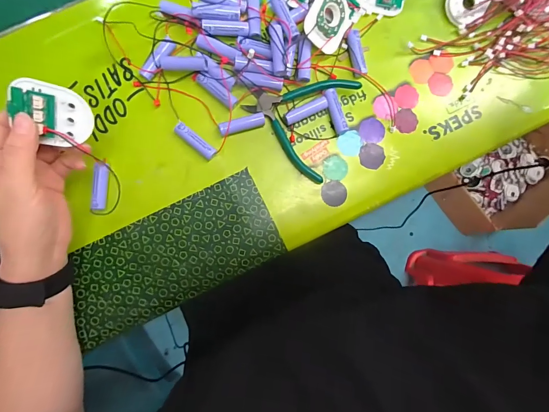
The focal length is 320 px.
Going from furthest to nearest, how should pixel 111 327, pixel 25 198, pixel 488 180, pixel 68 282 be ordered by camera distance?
pixel 488 180 > pixel 111 327 > pixel 68 282 > pixel 25 198

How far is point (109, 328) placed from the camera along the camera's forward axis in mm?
342

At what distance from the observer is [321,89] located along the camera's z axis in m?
0.351

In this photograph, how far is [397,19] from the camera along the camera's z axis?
1.195ft

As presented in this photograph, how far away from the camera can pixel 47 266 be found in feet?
0.882

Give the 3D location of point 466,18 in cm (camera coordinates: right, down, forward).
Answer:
(22.1, -21.6, 36.3)

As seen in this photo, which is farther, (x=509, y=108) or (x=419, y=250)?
(x=419, y=250)

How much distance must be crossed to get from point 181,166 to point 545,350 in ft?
1.100

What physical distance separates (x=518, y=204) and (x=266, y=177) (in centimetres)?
105.4

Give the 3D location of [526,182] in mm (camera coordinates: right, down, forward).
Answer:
(837, -77, 1051)

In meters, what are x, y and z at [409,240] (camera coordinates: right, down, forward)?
(0.474, 0.123, 1.114)

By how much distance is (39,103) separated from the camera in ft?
0.806

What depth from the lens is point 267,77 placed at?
1.117 ft

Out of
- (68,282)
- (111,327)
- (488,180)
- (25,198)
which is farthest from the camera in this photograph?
(488,180)

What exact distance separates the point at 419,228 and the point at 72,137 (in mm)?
1079

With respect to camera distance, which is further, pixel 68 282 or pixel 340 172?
pixel 340 172

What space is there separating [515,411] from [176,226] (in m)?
0.309

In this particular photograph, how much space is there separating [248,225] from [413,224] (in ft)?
2.978

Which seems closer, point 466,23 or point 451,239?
point 466,23

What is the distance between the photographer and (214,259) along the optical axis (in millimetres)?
346

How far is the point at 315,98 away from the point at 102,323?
33.6cm

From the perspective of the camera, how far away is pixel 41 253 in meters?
0.259

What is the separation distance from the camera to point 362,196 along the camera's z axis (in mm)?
357
